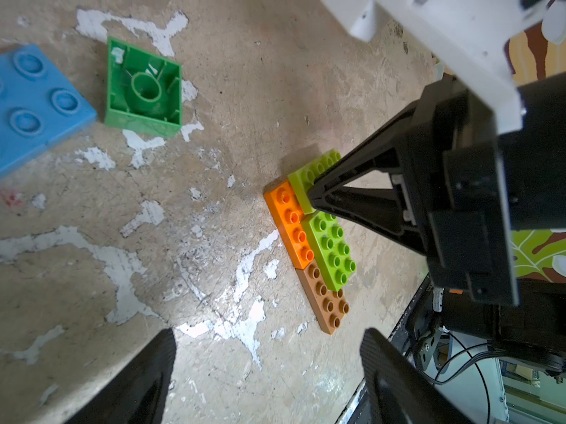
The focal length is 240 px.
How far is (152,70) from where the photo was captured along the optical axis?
0.115 metres

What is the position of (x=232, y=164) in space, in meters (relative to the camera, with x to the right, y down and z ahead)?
(-0.035, -0.031, 0.162)

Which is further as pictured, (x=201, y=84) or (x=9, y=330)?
(x=201, y=84)

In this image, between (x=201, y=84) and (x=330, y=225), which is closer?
(x=201, y=84)

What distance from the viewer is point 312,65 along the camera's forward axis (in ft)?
0.746

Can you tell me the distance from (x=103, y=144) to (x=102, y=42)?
0.163 feet

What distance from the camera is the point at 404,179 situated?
110 millimetres

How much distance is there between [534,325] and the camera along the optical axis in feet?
0.947

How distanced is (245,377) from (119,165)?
0.480ft

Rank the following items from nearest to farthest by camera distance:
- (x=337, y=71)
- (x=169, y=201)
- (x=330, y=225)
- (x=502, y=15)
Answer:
(x=502, y=15)
(x=169, y=201)
(x=330, y=225)
(x=337, y=71)

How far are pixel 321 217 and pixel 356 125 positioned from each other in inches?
5.34

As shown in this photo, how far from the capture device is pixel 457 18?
85 millimetres

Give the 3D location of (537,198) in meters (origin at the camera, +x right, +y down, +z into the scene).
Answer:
(0.092, -0.005, 0.091)

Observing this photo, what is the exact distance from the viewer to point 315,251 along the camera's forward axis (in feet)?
0.638

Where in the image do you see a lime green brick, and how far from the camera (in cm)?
(331, 246), 19.6 cm

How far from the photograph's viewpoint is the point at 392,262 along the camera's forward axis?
314 mm

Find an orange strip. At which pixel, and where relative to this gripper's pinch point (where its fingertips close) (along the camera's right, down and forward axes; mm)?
(293, 227), offset (13, -38, 90)

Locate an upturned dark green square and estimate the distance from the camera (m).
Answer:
[142,95], 0.115 m

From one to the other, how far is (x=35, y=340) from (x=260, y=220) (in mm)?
127

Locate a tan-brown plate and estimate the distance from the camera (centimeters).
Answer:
(328,305), 20.1 centimeters

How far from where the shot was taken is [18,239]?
0.303 ft
